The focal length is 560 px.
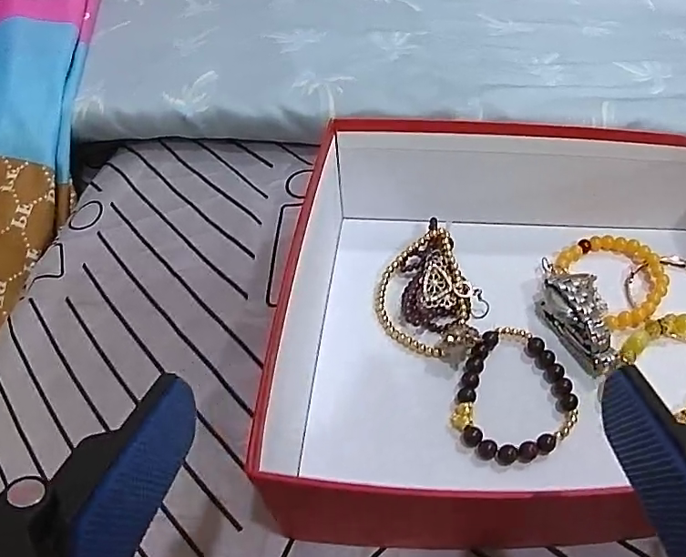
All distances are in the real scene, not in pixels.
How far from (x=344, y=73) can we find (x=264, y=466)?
27.3 centimetres

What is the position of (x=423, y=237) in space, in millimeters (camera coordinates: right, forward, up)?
(40, 275, 20)

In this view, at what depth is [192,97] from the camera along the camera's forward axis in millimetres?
344

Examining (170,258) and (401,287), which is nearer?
(401,287)

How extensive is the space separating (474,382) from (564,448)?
1.90 inches

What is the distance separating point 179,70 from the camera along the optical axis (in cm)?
37.0

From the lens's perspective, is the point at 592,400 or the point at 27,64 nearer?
the point at 592,400

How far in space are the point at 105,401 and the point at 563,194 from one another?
0.831 ft

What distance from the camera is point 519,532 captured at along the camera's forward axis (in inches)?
6.62

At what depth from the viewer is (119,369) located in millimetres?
249

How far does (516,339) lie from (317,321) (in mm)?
91

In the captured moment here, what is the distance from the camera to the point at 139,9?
0.460 meters

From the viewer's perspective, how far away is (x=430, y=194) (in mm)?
293

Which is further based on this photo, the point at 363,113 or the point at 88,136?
the point at 88,136

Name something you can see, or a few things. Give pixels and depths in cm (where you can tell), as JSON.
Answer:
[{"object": "folded pale blue quilt", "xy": [486, 17], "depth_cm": 41.2}, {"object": "dark bead bracelet", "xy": [467, 372]}, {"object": "silver watch", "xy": [572, 322], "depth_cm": 24.0}, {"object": "red box", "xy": [540, 504], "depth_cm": 14.2}]

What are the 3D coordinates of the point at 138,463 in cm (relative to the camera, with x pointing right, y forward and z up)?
(-3.6, 8.9, -3.2)

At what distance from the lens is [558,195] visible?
0.926ft

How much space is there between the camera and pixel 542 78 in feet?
1.131
